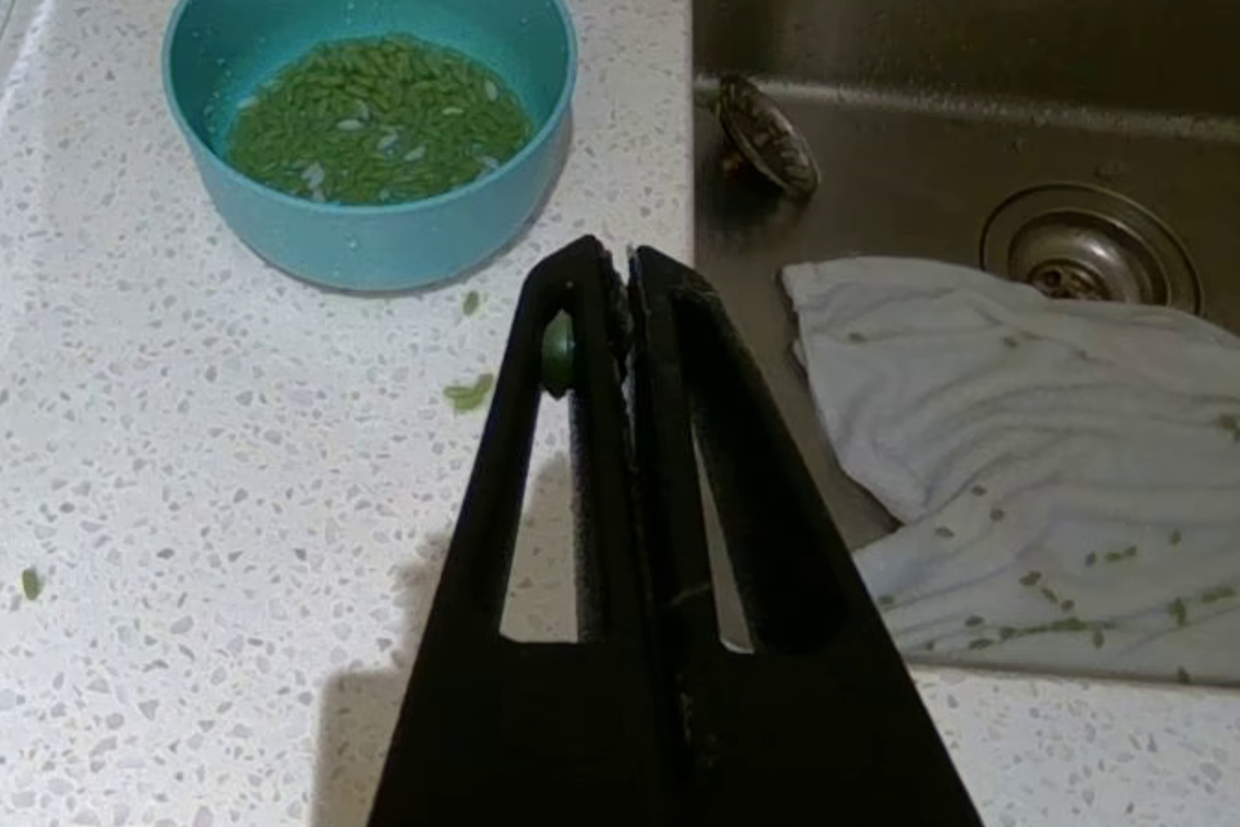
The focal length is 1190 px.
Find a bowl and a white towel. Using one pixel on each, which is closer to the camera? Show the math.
Bowl: pixel (369, 96), depth ≈ 34.2 cm
White towel: pixel (1165, 482), depth ≈ 49.4 cm
Compare the depths: 34.2 < 49.4
Closer to the camera: bowl
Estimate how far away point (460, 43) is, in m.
0.348
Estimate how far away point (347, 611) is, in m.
0.277
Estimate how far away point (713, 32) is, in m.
0.585
